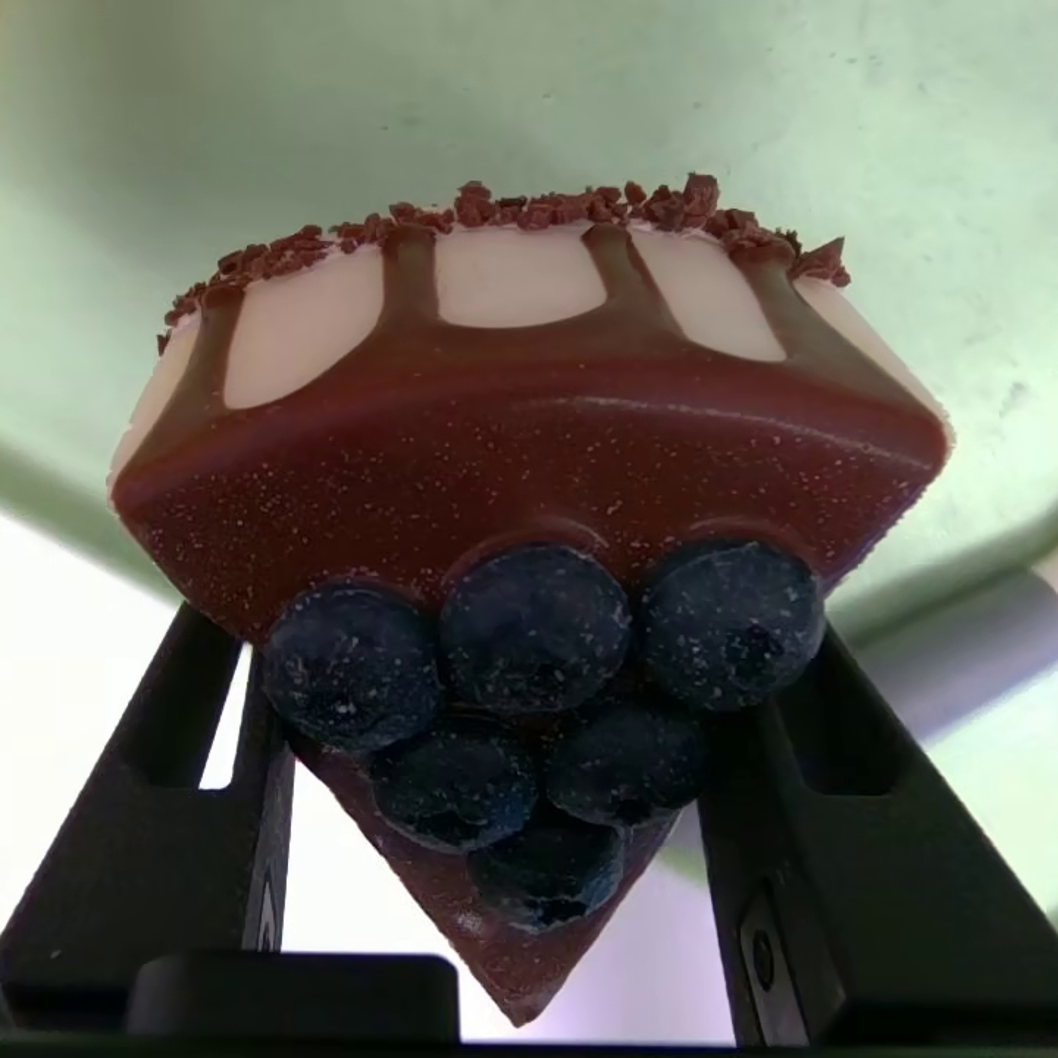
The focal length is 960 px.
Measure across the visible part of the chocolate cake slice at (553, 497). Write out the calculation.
Real size: about 7.4 cm
Endpoints: (280, 716), (842, 268)
Apparent size = sqrt((842 - 280)^2 + (716 - 268)^2) = 719 px
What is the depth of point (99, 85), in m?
0.156
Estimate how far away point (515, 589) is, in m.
0.083
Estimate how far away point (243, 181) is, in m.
0.161
